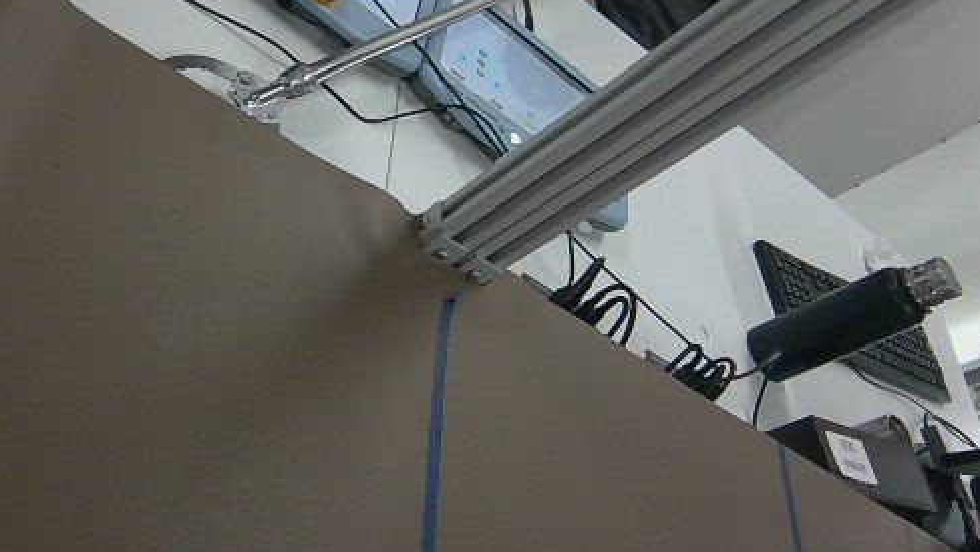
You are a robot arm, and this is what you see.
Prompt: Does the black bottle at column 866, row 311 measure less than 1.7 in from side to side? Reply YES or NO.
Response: NO

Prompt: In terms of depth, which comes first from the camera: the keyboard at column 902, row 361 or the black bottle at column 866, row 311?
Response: the black bottle

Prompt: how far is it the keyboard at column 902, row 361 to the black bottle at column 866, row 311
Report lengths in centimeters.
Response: 41 cm

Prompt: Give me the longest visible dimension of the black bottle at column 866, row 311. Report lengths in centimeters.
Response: 23 cm

